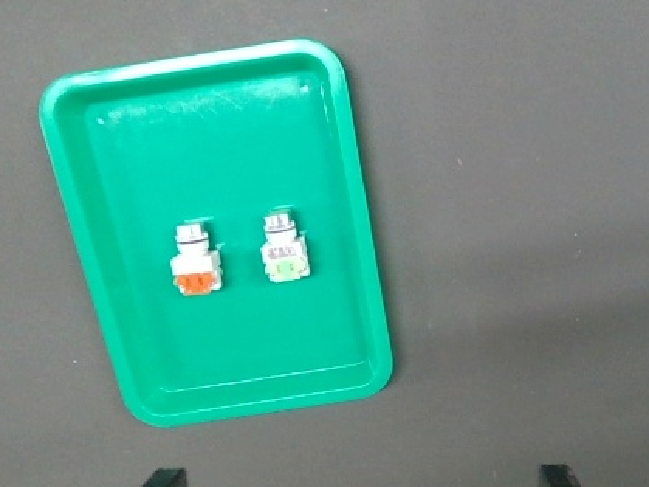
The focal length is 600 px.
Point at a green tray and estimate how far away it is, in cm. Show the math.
Location: (219, 140)
Edge pixels: (186, 57), (245, 414)
Apparent span = √((245 − 186)² + (414 − 57)²) = 362 px
Real span ≈ 33.2 cm
Distance from the camera = focal length × real span ÷ apparent span = 600 × 33.2 ÷ 362 = 55.0 cm
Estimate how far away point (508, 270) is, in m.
0.585
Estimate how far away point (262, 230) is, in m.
0.567
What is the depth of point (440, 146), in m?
0.552
